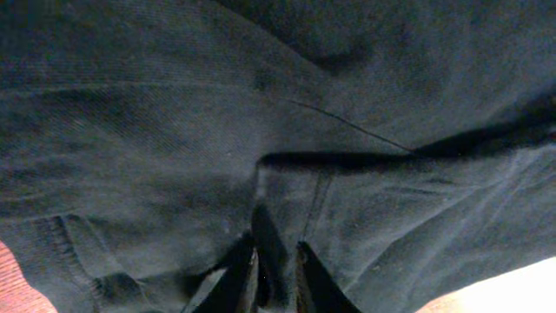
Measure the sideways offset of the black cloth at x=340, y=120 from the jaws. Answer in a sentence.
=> The TCP must translate sideways to align with the black cloth at x=340, y=120, by 2.1 centimetres to the right.
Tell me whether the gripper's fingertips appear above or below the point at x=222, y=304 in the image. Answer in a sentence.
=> In the image, the gripper's fingertips are above the point at x=222, y=304.
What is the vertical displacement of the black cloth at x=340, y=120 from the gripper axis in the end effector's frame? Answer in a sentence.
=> In the gripper frame, the vertical correction needed to align with the black cloth at x=340, y=120 is 4.3 centimetres up.
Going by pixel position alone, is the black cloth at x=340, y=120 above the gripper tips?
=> Yes.
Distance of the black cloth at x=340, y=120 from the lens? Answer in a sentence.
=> The black cloth at x=340, y=120 appears at a camera distance of 8.9 centimetres.
